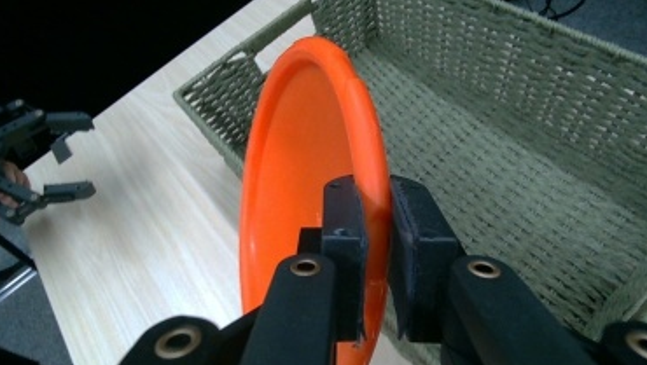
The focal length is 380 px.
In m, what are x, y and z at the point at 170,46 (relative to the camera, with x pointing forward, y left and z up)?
(0.819, 0.328, 0.293)

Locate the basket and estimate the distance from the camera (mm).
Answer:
[521, 117], 389 mm

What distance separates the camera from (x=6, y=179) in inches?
14.63

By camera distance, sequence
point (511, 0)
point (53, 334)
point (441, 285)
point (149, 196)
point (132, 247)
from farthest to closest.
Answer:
point (511, 0) → point (53, 334) → point (149, 196) → point (132, 247) → point (441, 285)

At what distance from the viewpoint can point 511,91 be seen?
37.6cm

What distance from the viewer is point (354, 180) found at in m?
0.096

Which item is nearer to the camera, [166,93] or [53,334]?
[166,93]

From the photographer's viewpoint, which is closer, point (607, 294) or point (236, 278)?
point (607, 294)

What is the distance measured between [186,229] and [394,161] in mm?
245

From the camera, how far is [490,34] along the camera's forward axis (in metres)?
0.349

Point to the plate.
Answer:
(308,170)

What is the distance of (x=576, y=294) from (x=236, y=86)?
1.209 feet

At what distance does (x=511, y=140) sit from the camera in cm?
38.1

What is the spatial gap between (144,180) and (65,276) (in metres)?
0.139

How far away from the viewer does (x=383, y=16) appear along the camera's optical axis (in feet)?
1.507

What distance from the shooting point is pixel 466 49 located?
0.388 m

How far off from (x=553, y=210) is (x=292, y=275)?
34.7 cm

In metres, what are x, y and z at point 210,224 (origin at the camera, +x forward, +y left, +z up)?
(0.430, 0.126, -0.047)

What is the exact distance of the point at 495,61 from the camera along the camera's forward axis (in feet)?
1.202
